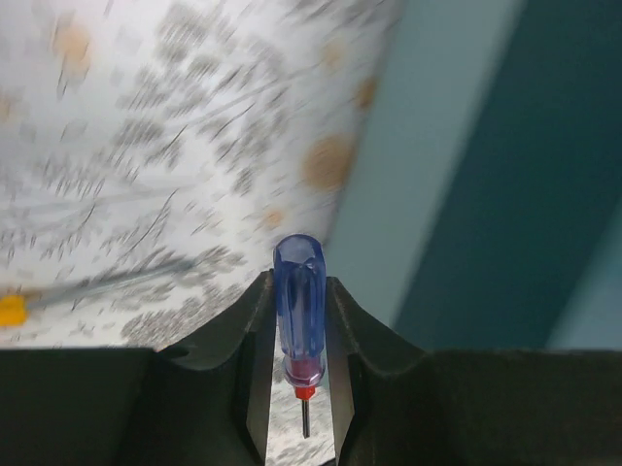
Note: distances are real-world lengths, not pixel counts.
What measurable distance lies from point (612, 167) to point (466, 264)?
0.235 ft

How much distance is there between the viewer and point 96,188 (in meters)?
0.196

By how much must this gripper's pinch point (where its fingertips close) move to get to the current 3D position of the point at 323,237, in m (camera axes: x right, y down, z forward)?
(0.016, -0.017, 0.136)

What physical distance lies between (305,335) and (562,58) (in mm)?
153

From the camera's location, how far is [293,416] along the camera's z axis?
35.8 cm

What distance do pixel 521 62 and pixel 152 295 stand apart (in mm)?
234

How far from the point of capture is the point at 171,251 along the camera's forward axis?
23.1 centimetres

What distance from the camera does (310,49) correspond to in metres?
0.223

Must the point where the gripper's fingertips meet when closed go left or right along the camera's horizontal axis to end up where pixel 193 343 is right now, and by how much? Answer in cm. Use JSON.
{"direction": "left", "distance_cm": 2.2}

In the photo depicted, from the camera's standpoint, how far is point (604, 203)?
0.453ft

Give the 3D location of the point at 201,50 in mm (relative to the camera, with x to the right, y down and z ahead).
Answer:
(-52, -96, 195)

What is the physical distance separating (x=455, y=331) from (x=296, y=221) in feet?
0.414

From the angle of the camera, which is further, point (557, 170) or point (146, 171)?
point (146, 171)

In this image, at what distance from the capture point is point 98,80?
0.178 meters

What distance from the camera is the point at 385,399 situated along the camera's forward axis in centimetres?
4.8

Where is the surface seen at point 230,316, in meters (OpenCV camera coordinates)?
(-0.019, 0.021, 0.099)

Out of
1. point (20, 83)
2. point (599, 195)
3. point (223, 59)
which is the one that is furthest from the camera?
point (223, 59)

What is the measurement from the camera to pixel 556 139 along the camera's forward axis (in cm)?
15.4

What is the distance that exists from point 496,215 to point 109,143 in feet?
0.628

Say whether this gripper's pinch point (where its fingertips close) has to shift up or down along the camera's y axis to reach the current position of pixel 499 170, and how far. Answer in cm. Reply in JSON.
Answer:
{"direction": "up", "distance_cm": 4.9}

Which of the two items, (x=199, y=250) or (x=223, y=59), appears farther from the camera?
(x=199, y=250)

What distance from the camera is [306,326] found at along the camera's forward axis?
13.9 centimetres

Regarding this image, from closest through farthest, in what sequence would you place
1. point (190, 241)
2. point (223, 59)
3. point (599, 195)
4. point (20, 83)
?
point (599, 195) → point (20, 83) → point (223, 59) → point (190, 241)

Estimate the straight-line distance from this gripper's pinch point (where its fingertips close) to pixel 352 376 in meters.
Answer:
0.082

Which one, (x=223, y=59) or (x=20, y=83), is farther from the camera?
(x=223, y=59)

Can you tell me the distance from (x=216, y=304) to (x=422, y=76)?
196mm

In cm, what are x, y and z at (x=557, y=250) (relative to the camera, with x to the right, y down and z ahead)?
(10.2, 0.6, 15.2)
